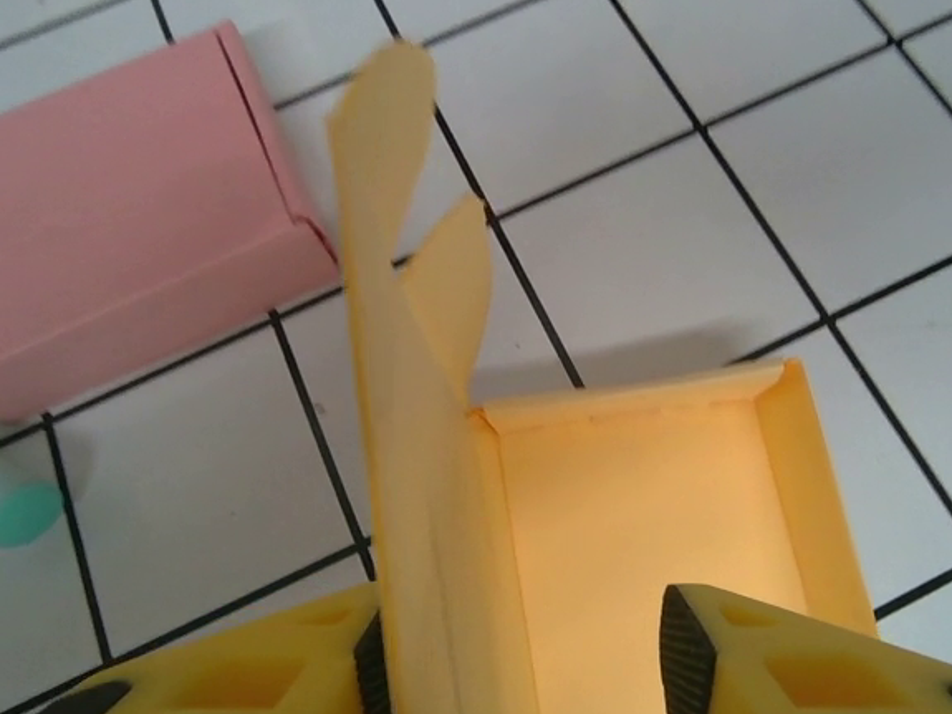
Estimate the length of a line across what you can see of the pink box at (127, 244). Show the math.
Physical size ≈ 11.0 cm
Edge pixels: (63, 91), (173, 352)
Size in pixels = √((173 - 63)² + (352 - 91)²) = 283 px
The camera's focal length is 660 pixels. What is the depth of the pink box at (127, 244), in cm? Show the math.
Depth = focal length · physical size / size in pixels = 660 · 11.0 / 283 = 25.7 cm
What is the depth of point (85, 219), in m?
0.240
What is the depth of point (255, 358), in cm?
26.6
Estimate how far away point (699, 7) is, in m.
0.303
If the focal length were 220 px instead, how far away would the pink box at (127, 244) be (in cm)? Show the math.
Depth = focal length · physical size / size in pixels = 220 · 11.0 / 283 = 8.6 cm
